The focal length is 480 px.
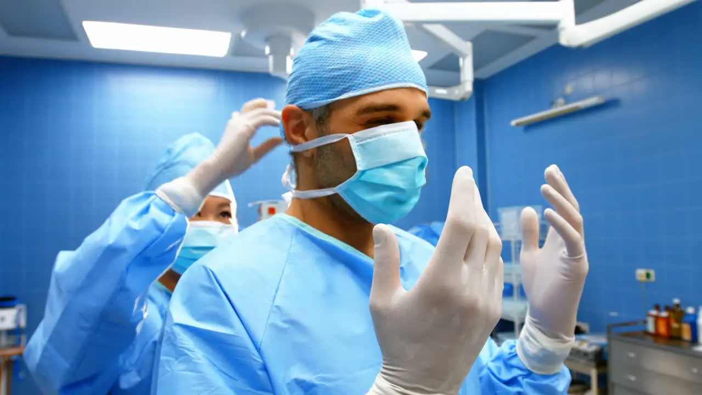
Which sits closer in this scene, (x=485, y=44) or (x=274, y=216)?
(x=274, y=216)

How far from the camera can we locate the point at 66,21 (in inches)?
136

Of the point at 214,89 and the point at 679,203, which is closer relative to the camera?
the point at 679,203

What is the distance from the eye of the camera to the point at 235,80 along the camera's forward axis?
4586 millimetres

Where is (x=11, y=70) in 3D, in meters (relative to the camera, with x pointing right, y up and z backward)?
(-2.92, 1.09, -4.13)

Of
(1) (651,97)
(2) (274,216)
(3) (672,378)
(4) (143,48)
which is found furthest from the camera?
(4) (143,48)

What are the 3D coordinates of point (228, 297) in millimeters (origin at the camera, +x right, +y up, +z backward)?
(-206, -168, -809)

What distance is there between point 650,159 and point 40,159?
4.76 metres

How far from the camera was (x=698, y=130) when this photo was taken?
9.67 feet

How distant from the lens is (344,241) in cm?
99

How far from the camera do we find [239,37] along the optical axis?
379cm

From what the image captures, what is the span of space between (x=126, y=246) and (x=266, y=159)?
3.37 metres

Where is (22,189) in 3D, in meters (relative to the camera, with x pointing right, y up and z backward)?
(-2.78, 0.07, -4.08)

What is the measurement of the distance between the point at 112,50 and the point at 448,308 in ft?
14.0

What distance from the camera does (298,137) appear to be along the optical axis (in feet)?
3.31

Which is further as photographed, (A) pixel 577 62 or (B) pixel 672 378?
(A) pixel 577 62

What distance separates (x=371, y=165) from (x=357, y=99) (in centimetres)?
13

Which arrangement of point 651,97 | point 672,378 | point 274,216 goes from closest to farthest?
1. point 274,216
2. point 672,378
3. point 651,97

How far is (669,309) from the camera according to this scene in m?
2.93

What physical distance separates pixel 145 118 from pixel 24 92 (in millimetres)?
993

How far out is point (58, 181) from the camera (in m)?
4.14

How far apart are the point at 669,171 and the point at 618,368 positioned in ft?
4.23

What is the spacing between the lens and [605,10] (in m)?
3.31
